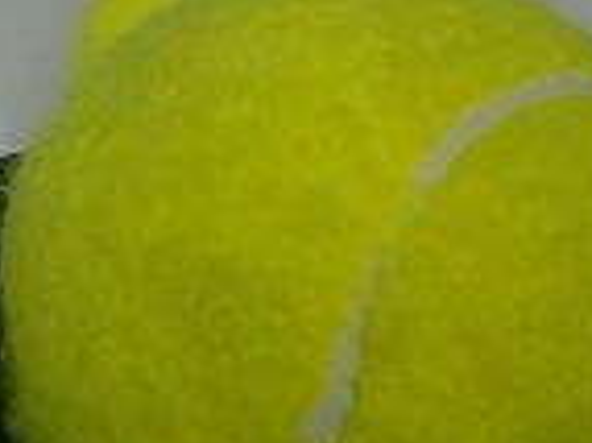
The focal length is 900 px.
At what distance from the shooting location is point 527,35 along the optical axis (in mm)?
71

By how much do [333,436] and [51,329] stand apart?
0.024 metres

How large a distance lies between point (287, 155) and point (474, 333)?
18 millimetres

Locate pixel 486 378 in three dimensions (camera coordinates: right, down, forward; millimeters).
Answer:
(13, 10, 62)

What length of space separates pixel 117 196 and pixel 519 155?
0.029 metres

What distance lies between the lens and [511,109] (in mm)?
66

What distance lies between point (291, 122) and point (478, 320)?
19mm

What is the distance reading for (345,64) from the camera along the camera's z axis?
0.066 meters

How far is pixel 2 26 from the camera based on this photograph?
0.836 feet

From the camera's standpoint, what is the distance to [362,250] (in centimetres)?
6.1

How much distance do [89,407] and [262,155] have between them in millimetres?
23

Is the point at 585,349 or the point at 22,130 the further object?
the point at 22,130

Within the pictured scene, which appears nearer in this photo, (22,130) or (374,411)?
(374,411)

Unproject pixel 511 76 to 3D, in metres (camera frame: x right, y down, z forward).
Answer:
(0.016, -0.011, 0.068)

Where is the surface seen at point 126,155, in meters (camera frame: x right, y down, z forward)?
(-0.013, -0.005, 0.067)

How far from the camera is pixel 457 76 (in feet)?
0.217

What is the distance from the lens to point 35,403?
0.072m

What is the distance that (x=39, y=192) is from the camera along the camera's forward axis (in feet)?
0.239

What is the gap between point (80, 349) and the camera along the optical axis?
0.223 feet

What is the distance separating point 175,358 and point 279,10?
0.028 meters
